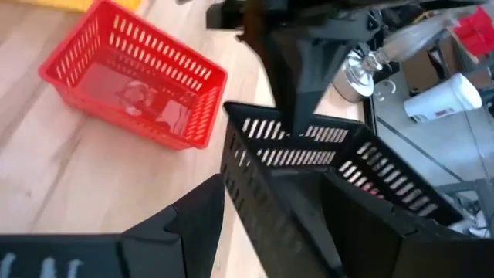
<question>With col = 1 - int(2 * x / width), which index would the black basket seen at (338, 145) get, column 1 or column 0?
A: column 1
B: column 0</question>
<answer>B</answer>
<question>Suppose the picture is rotated 270 degrees clockwise. Is the top red perforated plastic basket seen at (122, 72) then in the bottom or top half?
A: top
B: bottom</question>
<answer>B</answer>
<question>Is there more horizontal room between the black basket seen at (338, 145) and the left edge of the photo than between it and the right edge?
A: yes
B: no</question>
<answer>A</answer>
<question>If the robot was trying to centre the top red perforated plastic basket seen at (122, 72), did its aim overshoot to the left?
A: yes
B: no</question>
<answer>B</answer>
